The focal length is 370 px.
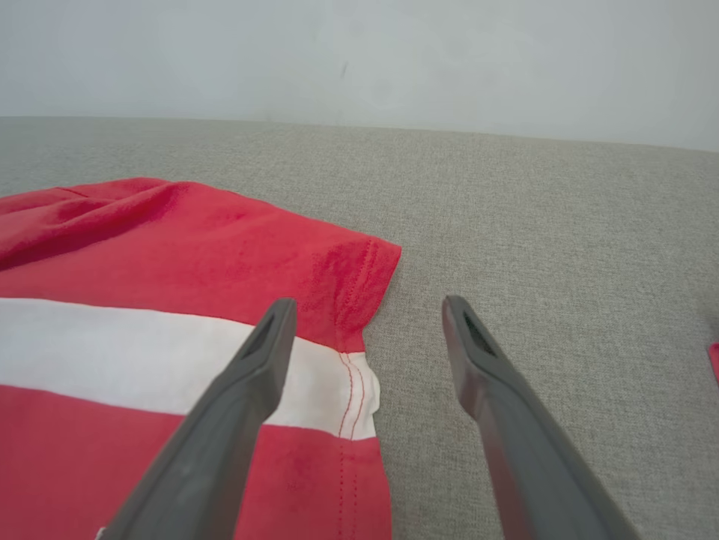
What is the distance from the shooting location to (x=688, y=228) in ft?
0.756

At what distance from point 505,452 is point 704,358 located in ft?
0.578

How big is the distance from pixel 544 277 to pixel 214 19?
50.5 cm

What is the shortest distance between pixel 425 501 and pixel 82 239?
19.3 cm

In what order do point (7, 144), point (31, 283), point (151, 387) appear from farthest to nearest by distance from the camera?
1. point (7, 144)
2. point (31, 283)
3. point (151, 387)

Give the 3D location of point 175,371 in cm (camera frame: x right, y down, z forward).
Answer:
(-7.1, 3.9, 14.4)

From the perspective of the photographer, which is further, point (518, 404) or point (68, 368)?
point (68, 368)

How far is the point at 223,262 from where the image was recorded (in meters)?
0.169

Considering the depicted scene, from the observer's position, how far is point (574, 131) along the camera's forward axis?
463mm

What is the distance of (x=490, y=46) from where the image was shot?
1.402 feet

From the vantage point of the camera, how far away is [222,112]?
1.862 feet

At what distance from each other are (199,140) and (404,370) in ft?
0.967

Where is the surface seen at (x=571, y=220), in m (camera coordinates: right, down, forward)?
(0.141, -0.033, 0.238)

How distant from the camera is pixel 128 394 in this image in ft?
0.464

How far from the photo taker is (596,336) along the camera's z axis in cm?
17.7

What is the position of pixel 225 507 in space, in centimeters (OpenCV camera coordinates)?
(-2.3, 4.1, 6.1)

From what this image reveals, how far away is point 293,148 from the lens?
1.090ft

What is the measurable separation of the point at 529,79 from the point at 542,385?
411 millimetres

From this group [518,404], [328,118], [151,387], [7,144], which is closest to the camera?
[518,404]

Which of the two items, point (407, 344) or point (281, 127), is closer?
point (407, 344)

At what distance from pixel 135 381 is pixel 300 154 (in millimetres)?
232

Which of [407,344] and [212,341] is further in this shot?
[407,344]

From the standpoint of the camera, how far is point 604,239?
224 millimetres
